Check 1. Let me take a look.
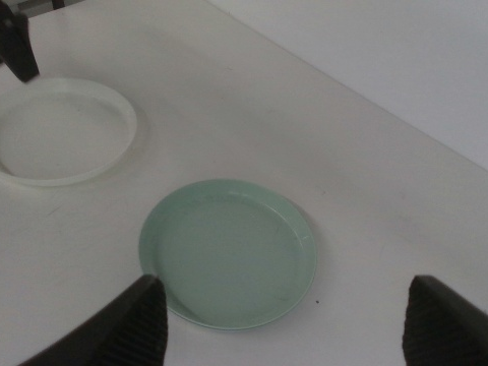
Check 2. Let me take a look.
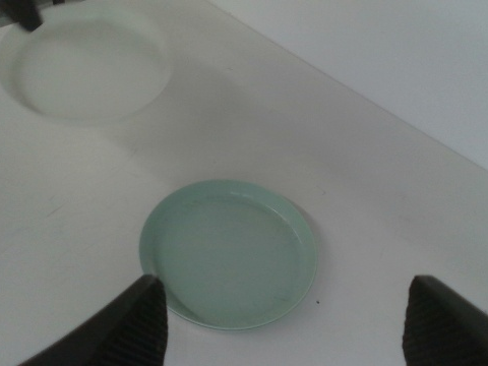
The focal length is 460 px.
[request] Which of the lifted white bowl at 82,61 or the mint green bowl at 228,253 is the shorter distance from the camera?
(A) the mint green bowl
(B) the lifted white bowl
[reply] A
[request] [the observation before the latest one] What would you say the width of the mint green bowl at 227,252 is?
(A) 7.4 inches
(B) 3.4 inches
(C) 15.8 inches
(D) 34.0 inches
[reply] A
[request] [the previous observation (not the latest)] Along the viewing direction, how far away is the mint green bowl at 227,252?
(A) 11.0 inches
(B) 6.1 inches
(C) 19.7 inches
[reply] C
